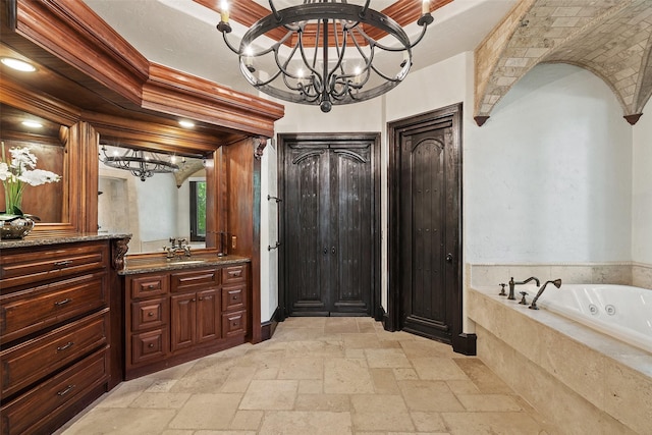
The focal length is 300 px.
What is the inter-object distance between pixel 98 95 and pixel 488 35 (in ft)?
10.3

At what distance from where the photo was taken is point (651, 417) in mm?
1227

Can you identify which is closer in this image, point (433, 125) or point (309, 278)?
point (433, 125)

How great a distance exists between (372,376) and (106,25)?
308cm

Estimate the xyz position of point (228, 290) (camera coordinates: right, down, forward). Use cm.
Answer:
(-95, 72, 289)

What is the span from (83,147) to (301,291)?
2.74 m

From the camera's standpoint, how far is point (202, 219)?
3117 millimetres

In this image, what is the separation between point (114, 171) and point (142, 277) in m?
0.99

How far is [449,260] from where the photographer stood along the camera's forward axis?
9.89 ft

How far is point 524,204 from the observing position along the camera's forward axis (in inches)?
111

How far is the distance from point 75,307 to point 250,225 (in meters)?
1.50

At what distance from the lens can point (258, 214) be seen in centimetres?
309

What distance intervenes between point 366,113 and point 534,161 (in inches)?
76.3

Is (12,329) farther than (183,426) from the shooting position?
No

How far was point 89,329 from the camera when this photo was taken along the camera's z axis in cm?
201

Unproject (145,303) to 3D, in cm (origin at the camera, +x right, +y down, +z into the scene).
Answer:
(-148, 70, 241)

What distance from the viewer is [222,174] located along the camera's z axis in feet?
10.4

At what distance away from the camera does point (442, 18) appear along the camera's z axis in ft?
7.98

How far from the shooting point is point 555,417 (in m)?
1.83

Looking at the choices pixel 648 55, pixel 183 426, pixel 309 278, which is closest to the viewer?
pixel 183 426

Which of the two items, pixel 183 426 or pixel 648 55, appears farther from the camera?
pixel 648 55

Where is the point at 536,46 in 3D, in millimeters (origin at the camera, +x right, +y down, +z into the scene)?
(1681, -1368, 2359)

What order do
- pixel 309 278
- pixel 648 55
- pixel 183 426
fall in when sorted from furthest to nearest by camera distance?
pixel 309 278, pixel 648 55, pixel 183 426
